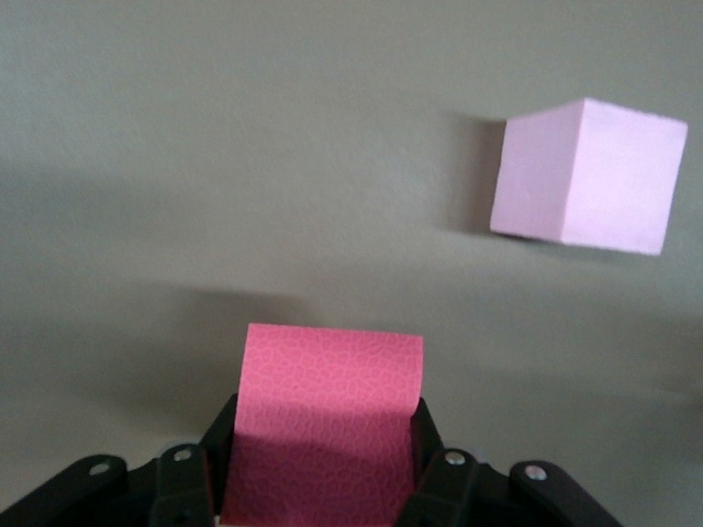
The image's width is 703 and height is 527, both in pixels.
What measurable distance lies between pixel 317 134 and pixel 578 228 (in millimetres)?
130

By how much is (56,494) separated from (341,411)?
73 millimetres

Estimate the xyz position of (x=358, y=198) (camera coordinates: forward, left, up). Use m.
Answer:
(0.223, -0.002, 0.037)

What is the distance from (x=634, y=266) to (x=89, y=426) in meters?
0.327

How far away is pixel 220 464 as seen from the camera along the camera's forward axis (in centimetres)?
12.1

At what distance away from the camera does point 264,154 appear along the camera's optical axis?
0.683 ft

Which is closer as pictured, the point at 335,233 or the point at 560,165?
the point at 560,165

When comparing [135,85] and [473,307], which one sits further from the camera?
[473,307]

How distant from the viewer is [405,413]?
0.136 metres

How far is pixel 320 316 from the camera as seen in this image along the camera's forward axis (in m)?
0.228

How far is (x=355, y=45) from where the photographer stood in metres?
0.210

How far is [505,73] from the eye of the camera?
0.231m

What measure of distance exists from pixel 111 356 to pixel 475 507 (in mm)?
182

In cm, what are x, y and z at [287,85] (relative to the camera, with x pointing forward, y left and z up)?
(20.5, 3.3, 8.9)

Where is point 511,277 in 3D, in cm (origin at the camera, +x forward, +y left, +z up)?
(25.1, -9.2, -0.5)

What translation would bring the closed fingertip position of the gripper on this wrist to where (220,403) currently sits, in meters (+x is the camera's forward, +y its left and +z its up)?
(0.059, 0.061, -0.009)

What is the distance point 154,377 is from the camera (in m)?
0.213

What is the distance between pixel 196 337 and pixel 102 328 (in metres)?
0.043

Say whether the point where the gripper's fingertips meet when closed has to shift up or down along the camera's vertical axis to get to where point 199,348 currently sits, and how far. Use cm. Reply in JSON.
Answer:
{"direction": "up", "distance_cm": 2.1}

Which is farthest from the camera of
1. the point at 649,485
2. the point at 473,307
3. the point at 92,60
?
the point at 649,485

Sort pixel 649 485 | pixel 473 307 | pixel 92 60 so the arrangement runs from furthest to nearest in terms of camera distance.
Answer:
1. pixel 649 485
2. pixel 473 307
3. pixel 92 60

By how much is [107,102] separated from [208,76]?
0.046 m

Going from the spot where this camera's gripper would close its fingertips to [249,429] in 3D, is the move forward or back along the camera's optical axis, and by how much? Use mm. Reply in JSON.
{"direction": "back", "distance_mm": 36}

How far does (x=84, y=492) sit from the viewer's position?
9.6cm

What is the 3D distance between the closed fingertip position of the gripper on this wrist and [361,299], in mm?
83

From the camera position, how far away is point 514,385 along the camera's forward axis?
26.4cm
